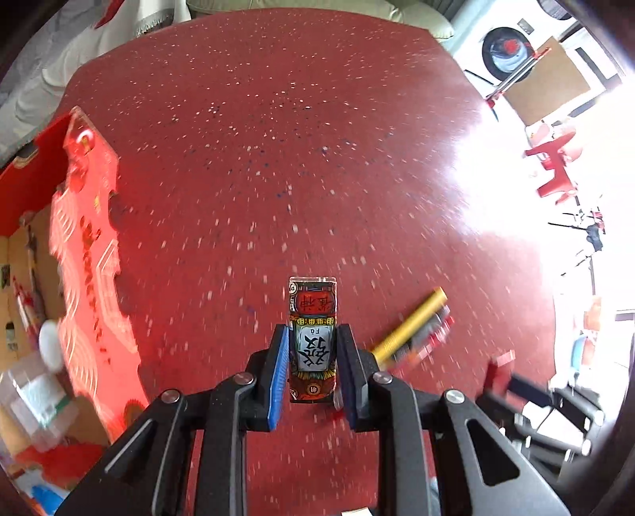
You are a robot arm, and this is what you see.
Q1. So which is further, pixel (279, 456) or pixel (443, 270)?
A1. pixel (443, 270)

Q2. Depth reading at pixel (238, 122)? In cm, please. Digits only.
A2. 21.0

Q3. Of pixel (459, 398) and pixel (349, 442), which sits deeper in the scene?
A3. pixel (349, 442)

Q4. Say the depth of the speckled red table seen at (278, 167). In cm, please. Digits only.
A4. 21.1

Q5. Taking depth into account, what's the distance between the yellow cutter seen at (409, 326) and the speckled red table seen at (278, 167)? In cm, please. Digits only.
A5. 19.2

Q6. camera to the yellow cutter seen at (409, 326) distance pls
In cm, please. Digits only.
A6. 21.2

Q7. Find the distance between pixel (279, 456) and pixel (349, 442). In cm, please. Digits only.
A7. 6.8

